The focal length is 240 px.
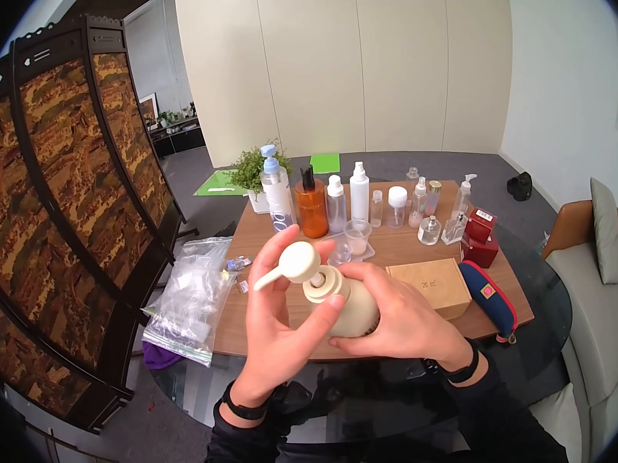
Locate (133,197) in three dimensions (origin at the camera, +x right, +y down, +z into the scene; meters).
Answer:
(-1.038, -0.190, 1.111)

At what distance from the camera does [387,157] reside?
2.19 metres

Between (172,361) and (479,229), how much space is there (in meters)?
0.72

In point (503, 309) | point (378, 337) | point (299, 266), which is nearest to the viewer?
point (299, 266)

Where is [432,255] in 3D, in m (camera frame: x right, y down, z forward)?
(0.291, 0.059, 0.505)

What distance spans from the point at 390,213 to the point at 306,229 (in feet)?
0.73

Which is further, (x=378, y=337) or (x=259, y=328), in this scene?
(x=378, y=337)

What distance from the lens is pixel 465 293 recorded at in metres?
0.36

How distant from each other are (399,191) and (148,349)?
2.277 feet

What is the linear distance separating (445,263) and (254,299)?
402mm

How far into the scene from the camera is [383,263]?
20.10 inches

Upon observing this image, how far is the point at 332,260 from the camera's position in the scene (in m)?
0.55

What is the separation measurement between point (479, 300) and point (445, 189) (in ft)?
1.49

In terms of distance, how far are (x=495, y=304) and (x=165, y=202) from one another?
1859 millimetres

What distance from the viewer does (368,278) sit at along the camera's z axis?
0.677 feet

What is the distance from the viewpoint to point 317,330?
16.3 cm

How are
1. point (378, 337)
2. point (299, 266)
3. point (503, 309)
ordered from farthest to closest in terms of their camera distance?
1. point (503, 309)
2. point (378, 337)
3. point (299, 266)

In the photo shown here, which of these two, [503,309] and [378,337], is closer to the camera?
[378,337]

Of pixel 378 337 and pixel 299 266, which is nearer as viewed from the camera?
pixel 299 266

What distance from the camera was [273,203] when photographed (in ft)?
1.85

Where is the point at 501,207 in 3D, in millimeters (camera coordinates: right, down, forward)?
(1537, -179, 1435)

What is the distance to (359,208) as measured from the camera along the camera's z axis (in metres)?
0.57

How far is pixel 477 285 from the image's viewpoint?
0.38 metres
